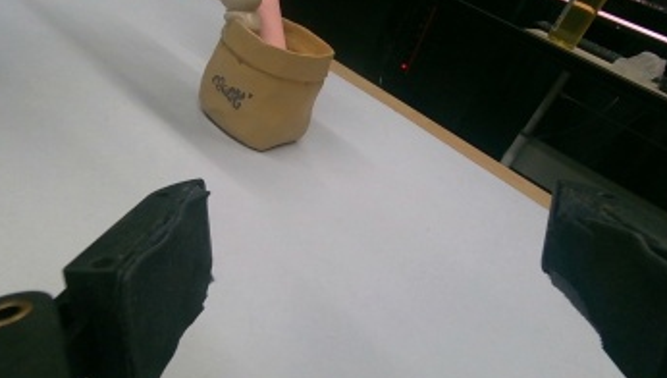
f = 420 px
**How far into the scene is the tan cup at <263, 83>, counting from the camera?**
27.1 centimeters

**Not the pixel distance, the real one: how far is the tan cup at <263, 83> from the bottle at <581, 14>?**
113.5 centimeters

**which is nearer, the bottle at <581, 14> or pixel <442, 228>**
Pixel <442, 228>

**Does pixel <87, 20> fall at a range of less than 70 centimeters from the camera?**
Yes

**Need the closer of pixel <147, 274> and pixel <211, 317> to the camera.**
Pixel <147, 274>

**depth of pixel <409, 203>**
31.4 centimeters

**depth of pixel <232, 288>**
19.7 centimeters

**how far pixel <147, 274> from pixel <442, 228>**
25.9 centimeters

